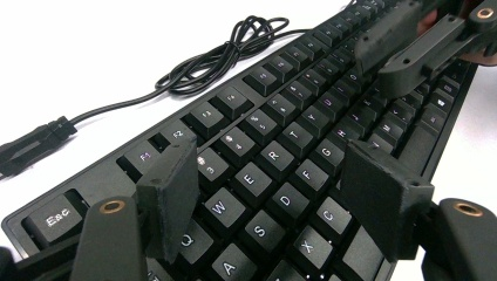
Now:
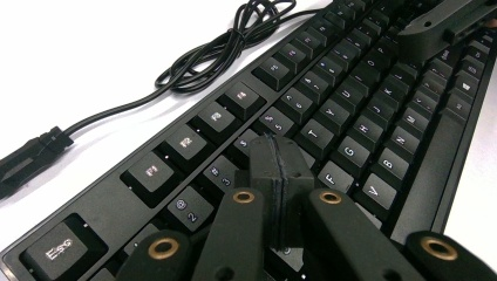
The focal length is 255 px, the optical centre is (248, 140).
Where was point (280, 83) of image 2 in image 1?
[268, 90]
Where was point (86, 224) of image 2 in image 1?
[82, 198]
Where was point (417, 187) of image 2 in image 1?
hidden
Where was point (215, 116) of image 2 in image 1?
[205, 114]
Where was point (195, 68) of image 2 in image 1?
[192, 74]
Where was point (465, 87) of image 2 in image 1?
[441, 103]
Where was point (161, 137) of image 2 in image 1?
[156, 129]
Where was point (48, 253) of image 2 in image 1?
[48, 220]
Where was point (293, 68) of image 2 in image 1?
[281, 77]
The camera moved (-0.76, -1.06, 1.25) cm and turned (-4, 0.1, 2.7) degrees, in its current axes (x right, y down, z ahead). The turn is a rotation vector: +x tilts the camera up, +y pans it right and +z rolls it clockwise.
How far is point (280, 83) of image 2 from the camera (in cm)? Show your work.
In image 1: (268, 90)
Lens distortion: small
Without the rotation = (268, 90) rotated by (4, -0.1, -2.7) degrees = (265, 70)
Parallax in x = 265 - 280 = -15 px
Pixels from centre = 265 - 248 = 17 px
Depth = (focal length * move right - pixels from centre * move ahead) / parallax = (255 * (-0.76) - 17 * 1.25) / (-15) = (-193.8 - 21.25) / (-15) = -215.05 / (-15) = 14.3 cm
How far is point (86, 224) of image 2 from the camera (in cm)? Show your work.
In image 1: (82, 198)
Lens distortion: small
Without the rotation = (82, 198) rotated by (4, -0.1, -2.7) degrees = (86, 187)
Parallax in y = 187 - 224 = -37 px
Pixels from centre = 187 - 140 = 47 px
Depth = (focal length * move down - pixels from centre * move ahead) / parallax = (255 * (-1.06) - 47 * 1.25) / (-37) = (-270.3 - 58.75) / (-37) = -329.05 / (-37) = 8.9 cm
